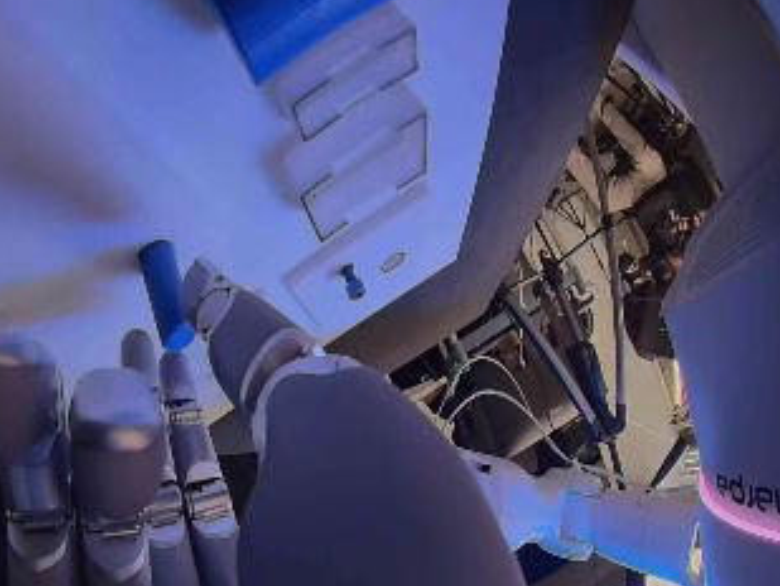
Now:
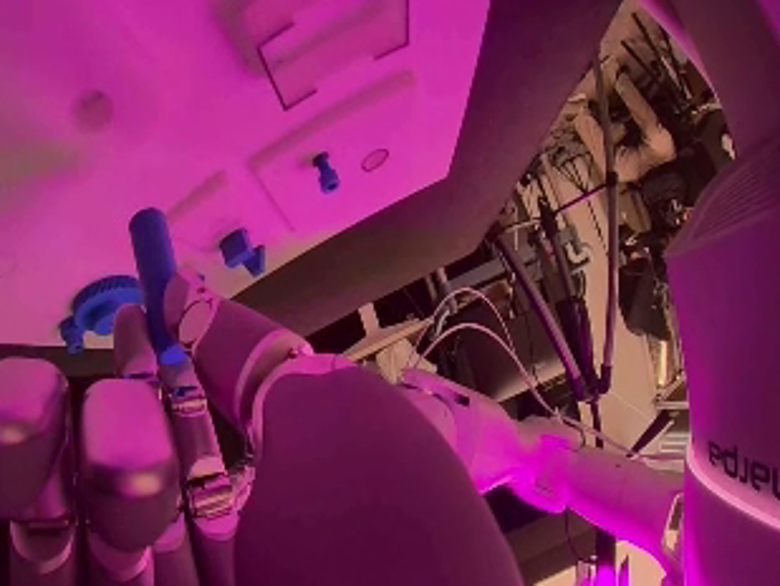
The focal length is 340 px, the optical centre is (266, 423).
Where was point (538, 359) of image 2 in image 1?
[552, 405]
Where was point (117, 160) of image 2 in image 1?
hidden
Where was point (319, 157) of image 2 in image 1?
[346, 268]
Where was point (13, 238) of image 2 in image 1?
[73, 355]
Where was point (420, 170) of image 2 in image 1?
[432, 260]
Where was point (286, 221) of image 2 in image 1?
[315, 320]
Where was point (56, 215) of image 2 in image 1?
[114, 335]
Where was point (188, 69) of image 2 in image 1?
[237, 210]
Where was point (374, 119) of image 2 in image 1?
[393, 229]
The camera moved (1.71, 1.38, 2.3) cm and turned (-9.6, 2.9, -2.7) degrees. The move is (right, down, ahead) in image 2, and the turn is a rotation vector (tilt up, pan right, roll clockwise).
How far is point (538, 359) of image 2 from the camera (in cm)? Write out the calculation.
Same point in image 1: (552, 405)
Lens distortion: too large to triangulate
Depth ≈ 122.0 cm
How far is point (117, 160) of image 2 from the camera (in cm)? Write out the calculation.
Same point in image 1: hidden, so can't triangulate
Depth ≈ 14.4 cm
